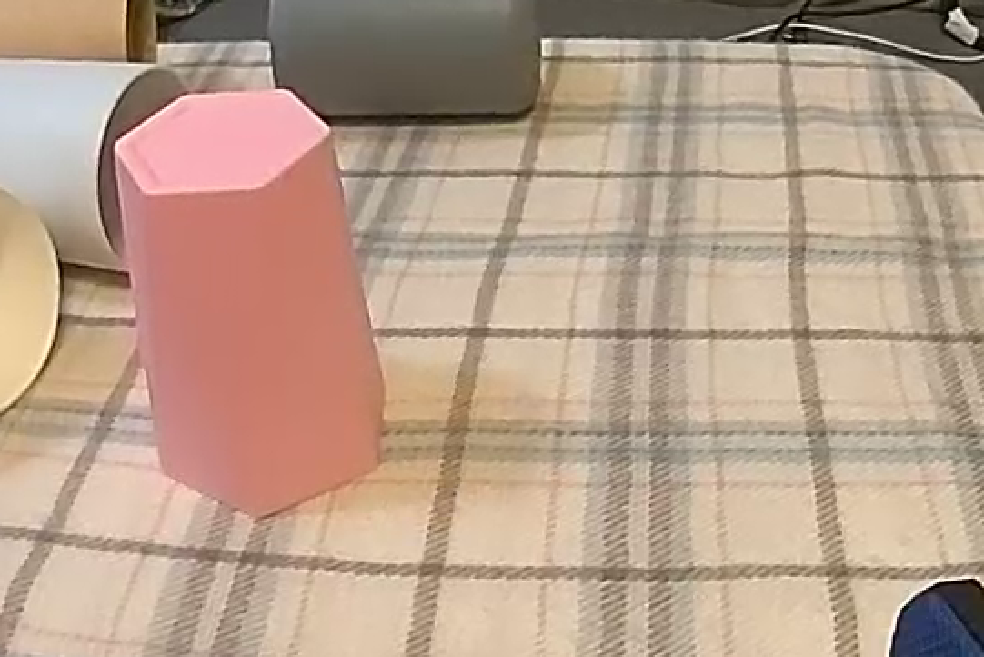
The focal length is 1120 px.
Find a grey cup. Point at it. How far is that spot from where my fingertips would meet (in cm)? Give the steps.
Where the fingertips would meet: at (440, 562), depth ≈ 12.9 cm
Grey cup: at (406, 31), depth ≈ 41.9 cm
Ahead = object depth − fingertip depth = 41.9 − 12.9 = 29.0 cm
Right of the fingertips ≈ -1.0 cm
Down from the fingertips ≈ -12.0 cm
Distance = √(ahead² + right² + down²) = √(29.0² + (-1.0)² + (-12.0)²) = 31.4 cm
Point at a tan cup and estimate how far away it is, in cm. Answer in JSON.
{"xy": [37, 13], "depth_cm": 41.5}
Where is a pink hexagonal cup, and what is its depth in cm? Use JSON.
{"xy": [261, 299], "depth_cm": 26.0}
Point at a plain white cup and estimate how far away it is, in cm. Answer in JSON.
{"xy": [28, 153], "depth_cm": 34.4}
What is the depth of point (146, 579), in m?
0.273
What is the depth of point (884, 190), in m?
0.393
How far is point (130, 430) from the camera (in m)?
0.318
